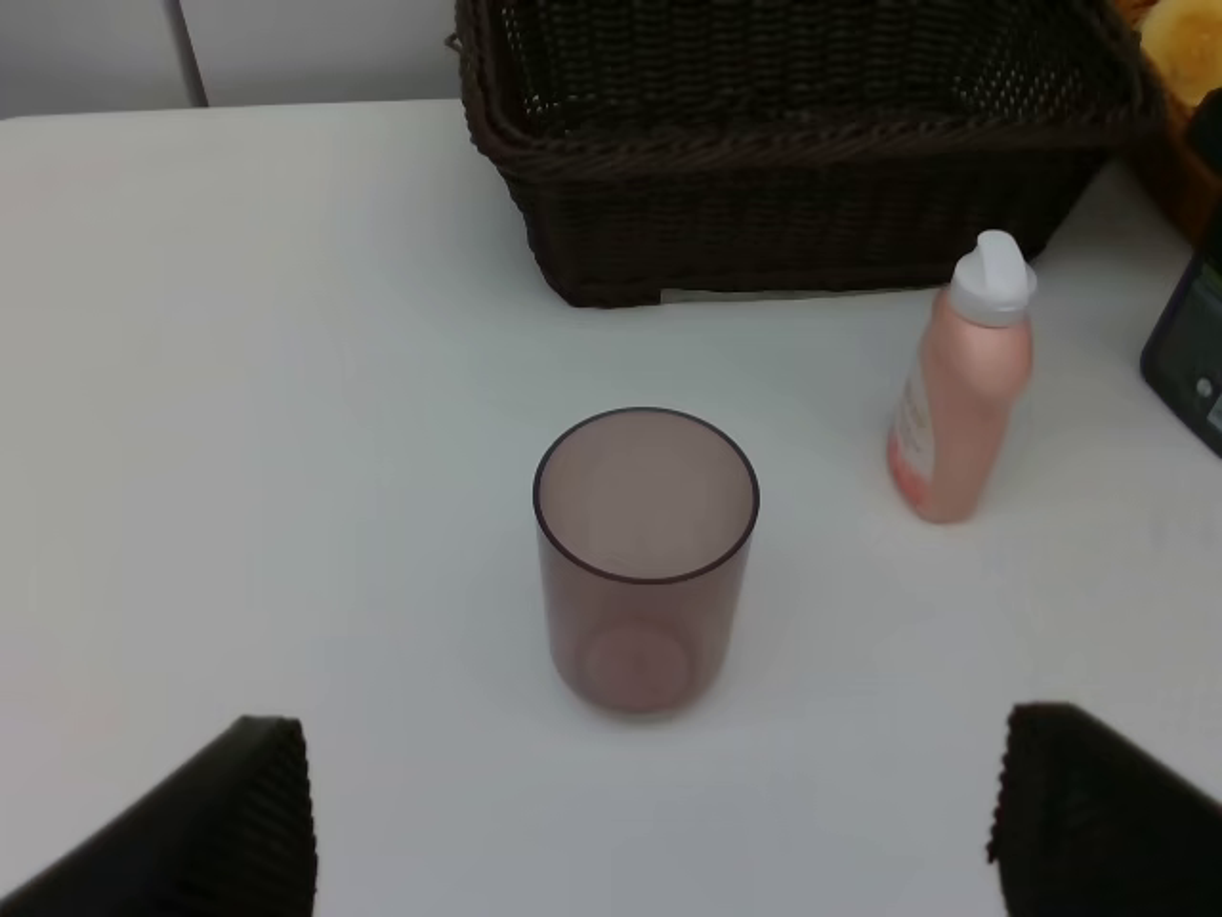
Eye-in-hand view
In image coordinates, must the dark basket at x=680, y=144 move up or down to reach the mauve cup?
down
quick one: does the pink bottle move right or left to get to the mauve cup?
left
Compared with 2 cm, is the pink bottle narrower? Write 1 for yes and 0 for no.
0
